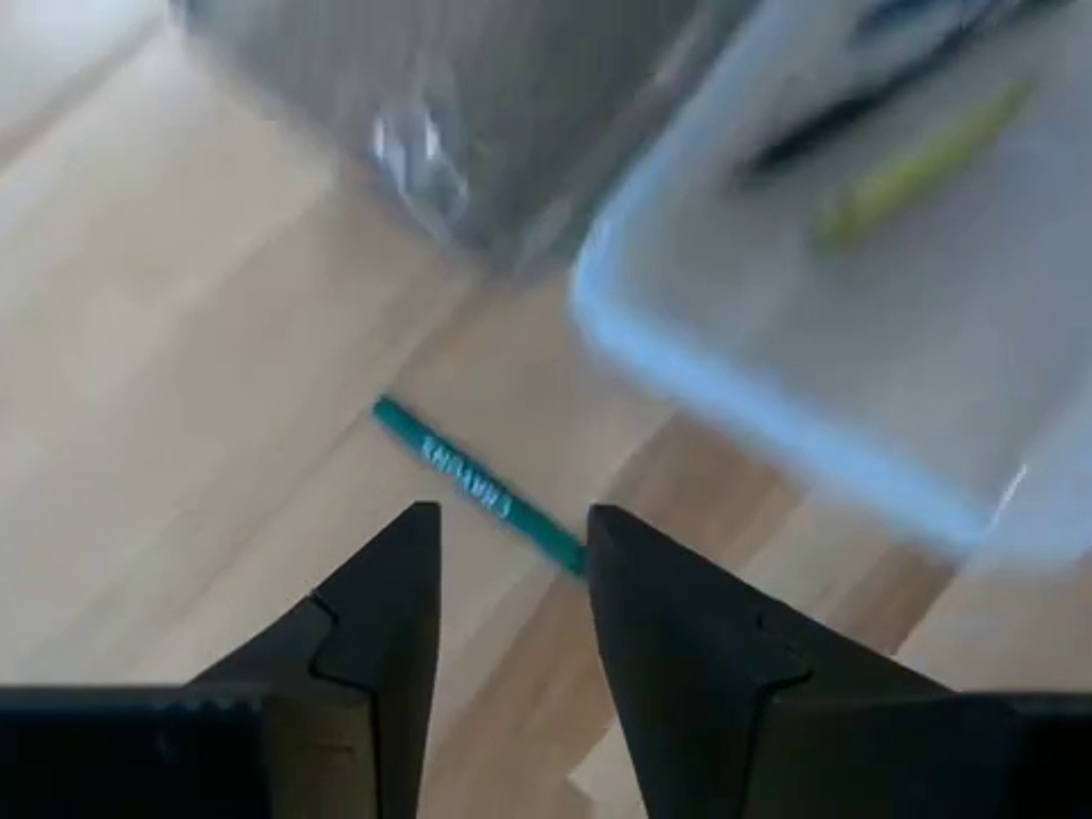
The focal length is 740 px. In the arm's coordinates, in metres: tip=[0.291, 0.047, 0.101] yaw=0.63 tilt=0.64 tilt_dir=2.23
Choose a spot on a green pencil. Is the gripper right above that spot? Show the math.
Green pencil: pixel (476, 483)
Where the gripper would land: (503, 591)
Offset right in the image ≈ -0.008 m
Offset up in the image ≈ 0.032 m
Image right, in the arm's axes = (cos(yaw), sin(yaw)) = (cos(0.63), sin(0.63)) = (0.808, 0.589)
Image up, in the arm's axes = (-sin(yaw), cos(yaw)) = (-0.589, 0.808)
Move = offset right × image right + offset up × image up = -0.008 × (0.808, 0.589) + 0.032 × (-0.589, 0.808) = (-0.025, 0.021) m
New position = tip + move = (0.291, 0.047) + (-0.025, 0.021) = (0.266, 0.068) m
Distance to move = √((-0.025)² + 0.021²) = 0.033 m
Lined up (within 0.02 m)? 0.033 ≥ 0.02, so no
